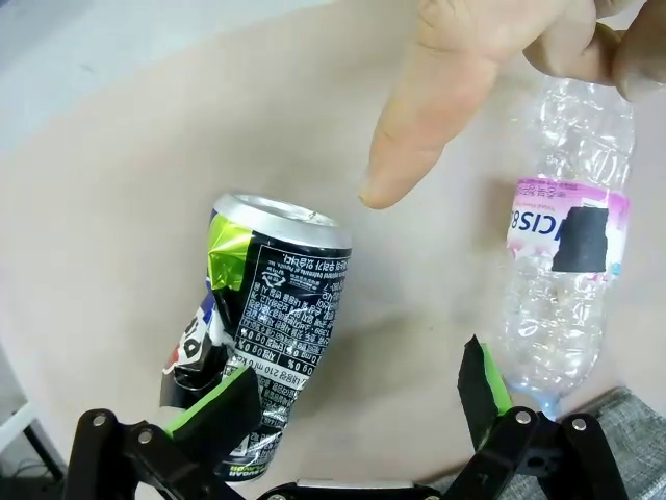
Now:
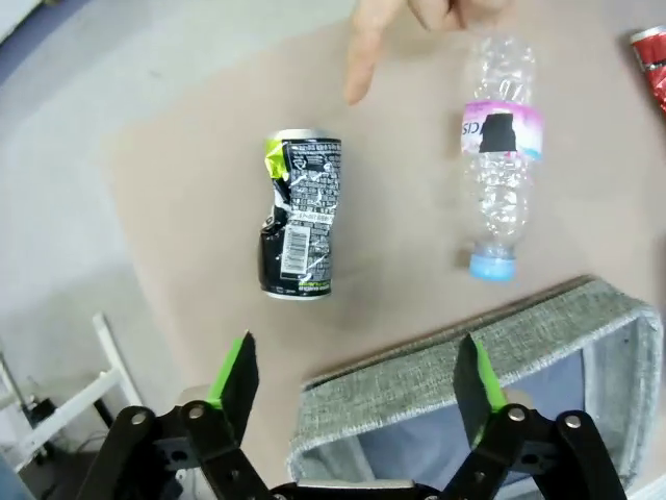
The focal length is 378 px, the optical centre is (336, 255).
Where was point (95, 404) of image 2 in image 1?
[24, 432]
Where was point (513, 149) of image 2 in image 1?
[602, 269]
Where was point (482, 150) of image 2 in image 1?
[556, 267]
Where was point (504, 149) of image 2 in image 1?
[589, 269]
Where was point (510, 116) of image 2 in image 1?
[604, 213]
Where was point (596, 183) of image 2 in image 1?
[646, 278]
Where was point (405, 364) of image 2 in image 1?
out of view
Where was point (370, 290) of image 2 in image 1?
[348, 437]
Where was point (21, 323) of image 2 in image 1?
out of view
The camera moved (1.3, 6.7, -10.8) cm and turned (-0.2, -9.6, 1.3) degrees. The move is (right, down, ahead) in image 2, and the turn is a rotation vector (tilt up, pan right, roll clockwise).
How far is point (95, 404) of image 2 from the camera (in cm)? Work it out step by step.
Match in image 1: (24, 432)
Lens distortion: too large to triangulate
Estimated depth ≈ 125.2 cm
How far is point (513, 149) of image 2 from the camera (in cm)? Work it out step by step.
Match in image 1: (602, 269)
Lens distortion: too large to triangulate
Estimated depth ≈ 21.1 cm
